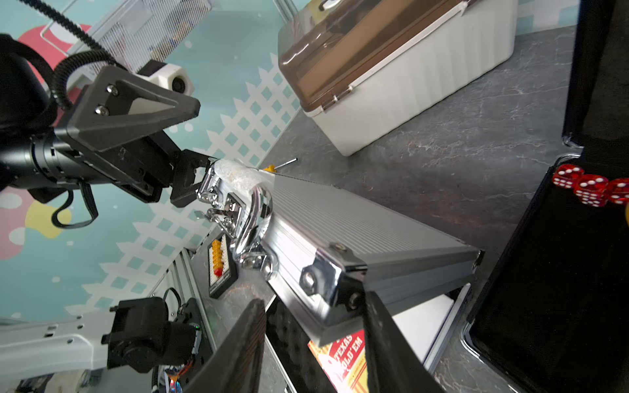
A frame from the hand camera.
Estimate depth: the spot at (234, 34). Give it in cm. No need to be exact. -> 61 centimetres, roughly.
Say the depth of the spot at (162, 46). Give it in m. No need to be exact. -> That's 0.42 metres.
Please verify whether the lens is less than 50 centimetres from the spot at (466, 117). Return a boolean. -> true
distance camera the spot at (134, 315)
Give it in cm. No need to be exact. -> About 36 centimetres.
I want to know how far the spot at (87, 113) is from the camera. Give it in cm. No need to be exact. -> 16 centimetres, roughly.
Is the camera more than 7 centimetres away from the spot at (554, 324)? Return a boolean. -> true
